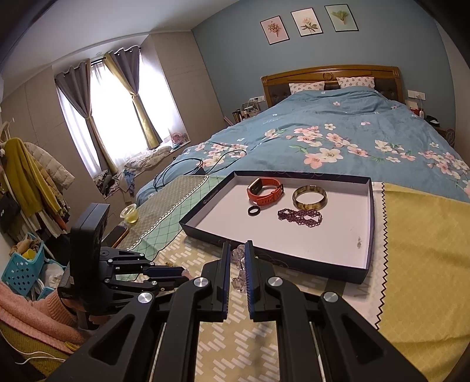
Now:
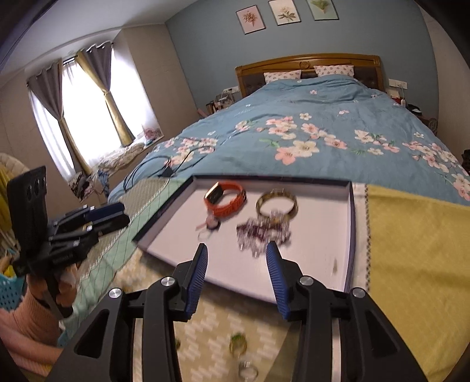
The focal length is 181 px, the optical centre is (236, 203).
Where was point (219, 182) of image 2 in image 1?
[259, 177]
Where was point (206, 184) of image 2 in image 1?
[246, 180]
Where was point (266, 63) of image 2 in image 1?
[291, 74]
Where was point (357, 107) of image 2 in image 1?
[378, 119]
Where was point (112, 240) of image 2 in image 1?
[152, 226]
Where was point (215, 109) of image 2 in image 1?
[241, 117]
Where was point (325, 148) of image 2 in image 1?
[348, 155]
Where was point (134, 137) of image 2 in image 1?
[161, 140]
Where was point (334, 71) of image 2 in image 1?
[355, 82]
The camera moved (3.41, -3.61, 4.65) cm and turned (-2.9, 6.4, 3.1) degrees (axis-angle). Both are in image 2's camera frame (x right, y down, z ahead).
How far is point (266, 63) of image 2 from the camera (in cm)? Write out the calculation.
Match in image 1: (291, 74)
Lens distortion: too large to triangulate
Estimated depth ≈ 166.2 cm
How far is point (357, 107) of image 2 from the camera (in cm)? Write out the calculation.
Match in image 1: (378, 119)
Lens distortion: too large to triangulate
Estimated depth ≈ 80.2 cm
